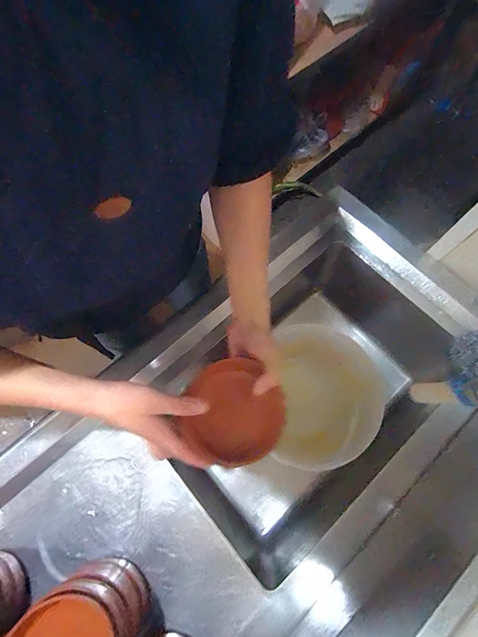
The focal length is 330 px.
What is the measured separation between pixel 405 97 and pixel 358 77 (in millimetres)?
100

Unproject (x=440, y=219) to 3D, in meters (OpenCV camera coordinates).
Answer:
(0.364, -0.180, 0.602)

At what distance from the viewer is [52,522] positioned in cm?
51.0

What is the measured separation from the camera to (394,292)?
2.039ft

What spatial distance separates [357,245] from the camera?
65.3 cm

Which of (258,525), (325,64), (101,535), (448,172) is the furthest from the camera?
(258,525)

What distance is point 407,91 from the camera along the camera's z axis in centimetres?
53.6

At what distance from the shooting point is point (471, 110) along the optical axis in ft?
1.550

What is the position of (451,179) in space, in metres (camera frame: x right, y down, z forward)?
(0.353, -0.232, 0.554)

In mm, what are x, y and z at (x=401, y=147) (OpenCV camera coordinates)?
(292, -306, 598)

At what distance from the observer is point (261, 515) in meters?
0.698

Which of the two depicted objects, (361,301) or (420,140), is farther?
(361,301)

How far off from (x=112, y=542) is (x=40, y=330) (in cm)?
33.4

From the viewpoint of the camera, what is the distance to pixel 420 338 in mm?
591

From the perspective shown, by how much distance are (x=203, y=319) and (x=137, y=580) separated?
37.2 cm

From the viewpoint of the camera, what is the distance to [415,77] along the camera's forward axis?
0.516m

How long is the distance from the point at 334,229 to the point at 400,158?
0.538 feet

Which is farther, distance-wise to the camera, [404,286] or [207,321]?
[404,286]

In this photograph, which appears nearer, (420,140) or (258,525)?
(420,140)

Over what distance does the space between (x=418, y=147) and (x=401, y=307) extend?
0.277m

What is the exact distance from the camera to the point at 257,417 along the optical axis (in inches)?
14.93

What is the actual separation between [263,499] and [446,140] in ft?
2.448

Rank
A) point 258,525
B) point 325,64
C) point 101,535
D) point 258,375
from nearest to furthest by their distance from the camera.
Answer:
point 258,375, point 101,535, point 325,64, point 258,525
